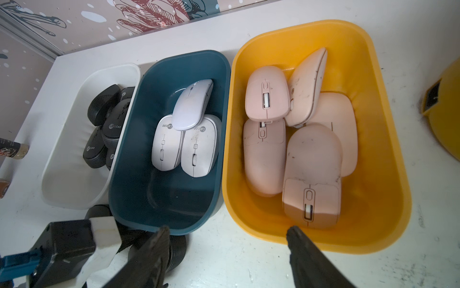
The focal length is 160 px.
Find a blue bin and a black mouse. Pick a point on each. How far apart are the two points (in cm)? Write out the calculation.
Blue bin: pixel (154, 198), depth ≈ 27.0 cm
Black mouse: pixel (114, 123), depth ≈ 27.3 cm
Gap across the image ≈ 13.6 cm
Depth gap = 27.3 − 27.0 = 0.3 cm
Total distance = √(gap across the image² + depth gap²) = √(13.6² + 0.3²) = 13.6 cm
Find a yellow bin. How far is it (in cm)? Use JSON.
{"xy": [371, 225], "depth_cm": 15.1}
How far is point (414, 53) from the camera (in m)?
0.225
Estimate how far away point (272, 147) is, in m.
0.206
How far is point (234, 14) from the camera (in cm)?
36.1
